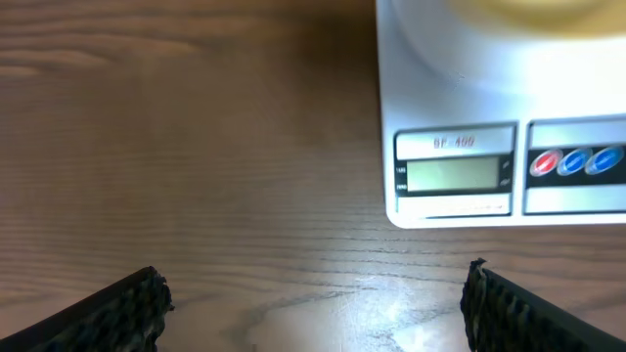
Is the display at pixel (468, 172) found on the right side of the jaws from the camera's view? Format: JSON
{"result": true}
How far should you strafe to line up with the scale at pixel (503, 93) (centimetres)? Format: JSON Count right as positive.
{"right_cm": 10.2}
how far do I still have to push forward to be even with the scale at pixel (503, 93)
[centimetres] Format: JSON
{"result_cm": 10.2}
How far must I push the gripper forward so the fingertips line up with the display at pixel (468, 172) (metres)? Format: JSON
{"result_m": 0.097}
